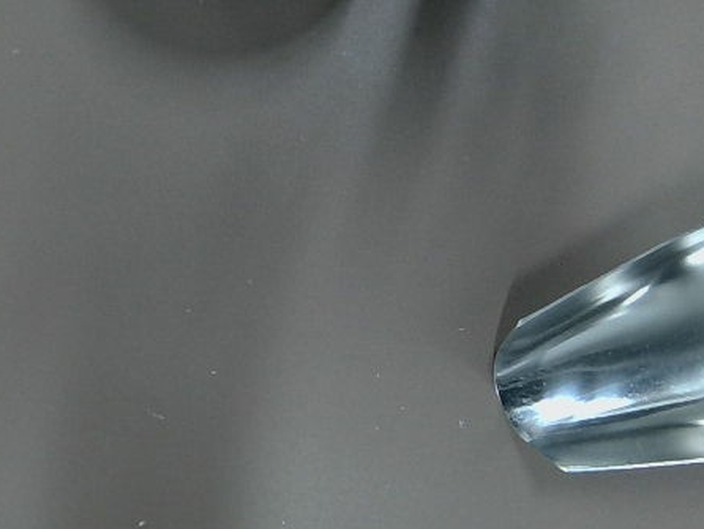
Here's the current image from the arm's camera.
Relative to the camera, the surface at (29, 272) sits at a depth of 0.32 meters.
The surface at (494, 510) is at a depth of 0.33 meters.
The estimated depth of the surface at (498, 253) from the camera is 0.33 meters.
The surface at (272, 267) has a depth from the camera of 0.33 meters.
